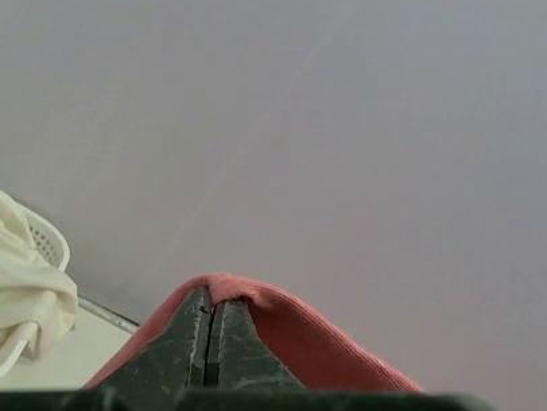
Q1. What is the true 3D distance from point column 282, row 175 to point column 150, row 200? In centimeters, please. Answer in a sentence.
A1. The direct distance between point column 282, row 175 and point column 150, row 200 works out to 20.7 centimeters.

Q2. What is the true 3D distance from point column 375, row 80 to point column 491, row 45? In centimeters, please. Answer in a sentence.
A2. The direct distance between point column 375, row 80 and point column 491, row 45 works out to 15.4 centimeters.

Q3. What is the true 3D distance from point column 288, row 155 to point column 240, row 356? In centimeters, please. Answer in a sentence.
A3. The direct distance between point column 288, row 155 and point column 240, row 356 works out to 70.2 centimeters.

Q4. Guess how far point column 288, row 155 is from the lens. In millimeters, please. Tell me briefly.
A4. The depth of point column 288, row 155 is 789 millimeters.

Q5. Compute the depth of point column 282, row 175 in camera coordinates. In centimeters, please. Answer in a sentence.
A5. Point column 282, row 175 lies at roughly 80.1 centimeters from the camera.

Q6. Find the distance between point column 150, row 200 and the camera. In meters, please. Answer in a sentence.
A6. Measured from the camera, point column 150, row 200 is 0.812 meters away.

